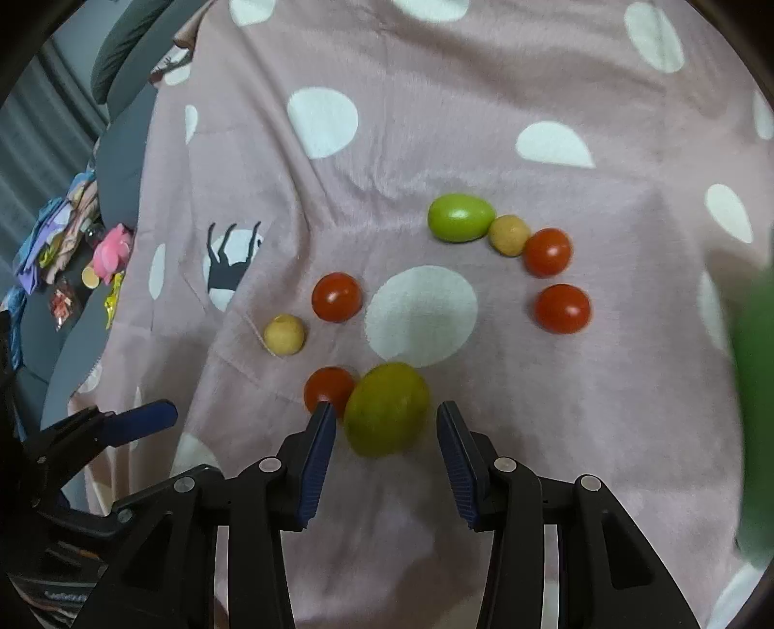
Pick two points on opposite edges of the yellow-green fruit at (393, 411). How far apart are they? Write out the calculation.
Real size ≈ 3.4 cm
Edge pixels: (348, 400), (424, 420)
Apparent size = √((424 - 348)² + (420 - 400)²) = 79 px
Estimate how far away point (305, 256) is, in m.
0.218
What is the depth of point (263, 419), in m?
0.166
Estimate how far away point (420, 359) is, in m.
0.160
